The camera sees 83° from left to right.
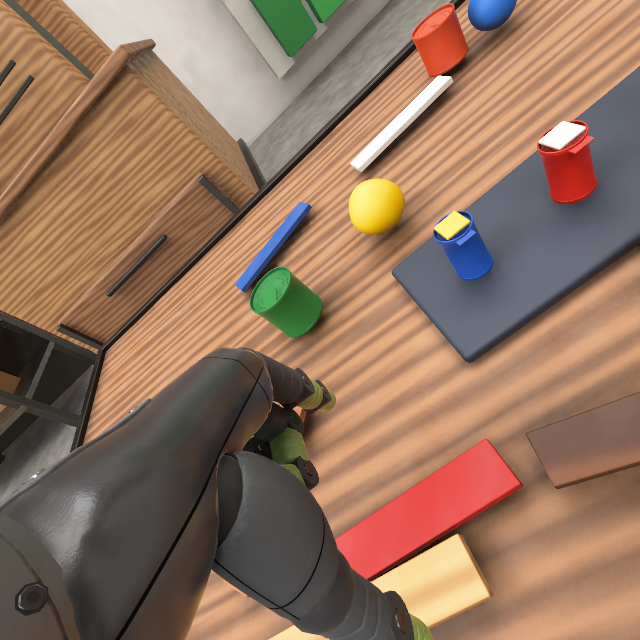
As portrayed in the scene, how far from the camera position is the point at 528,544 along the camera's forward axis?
0.20 metres

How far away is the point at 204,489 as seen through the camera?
0.08 meters

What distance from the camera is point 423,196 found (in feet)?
1.32

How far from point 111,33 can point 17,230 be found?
2982 mm

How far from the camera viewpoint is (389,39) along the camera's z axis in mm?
3113

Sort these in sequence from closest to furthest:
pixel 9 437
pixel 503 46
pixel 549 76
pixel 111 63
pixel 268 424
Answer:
pixel 268 424
pixel 549 76
pixel 503 46
pixel 111 63
pixel 9 437

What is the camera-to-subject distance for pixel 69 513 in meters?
0.06

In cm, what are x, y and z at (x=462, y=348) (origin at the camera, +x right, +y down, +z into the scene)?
(10.5, 2.1, 26.6)

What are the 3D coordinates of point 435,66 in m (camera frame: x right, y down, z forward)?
(0.157, -0.344, 0.488)

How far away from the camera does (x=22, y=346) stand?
309.7 cm

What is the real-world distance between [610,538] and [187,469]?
0.700 ft

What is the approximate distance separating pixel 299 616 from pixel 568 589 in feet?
0.53

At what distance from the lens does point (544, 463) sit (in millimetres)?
193

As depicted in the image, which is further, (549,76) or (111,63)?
(111,63)

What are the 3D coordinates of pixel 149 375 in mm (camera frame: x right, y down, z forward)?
(-287, 93, 605)

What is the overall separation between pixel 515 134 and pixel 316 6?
3.85 meters

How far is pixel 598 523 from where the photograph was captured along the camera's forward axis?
0.602ft

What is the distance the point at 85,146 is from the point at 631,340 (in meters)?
1.64

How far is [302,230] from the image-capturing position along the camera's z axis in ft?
1.75

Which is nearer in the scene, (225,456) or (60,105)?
(225,456)

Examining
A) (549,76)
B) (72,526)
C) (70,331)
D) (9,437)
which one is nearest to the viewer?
(72,526)

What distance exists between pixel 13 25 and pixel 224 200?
30.39 inches

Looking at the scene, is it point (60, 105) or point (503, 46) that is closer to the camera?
point (503, 46)
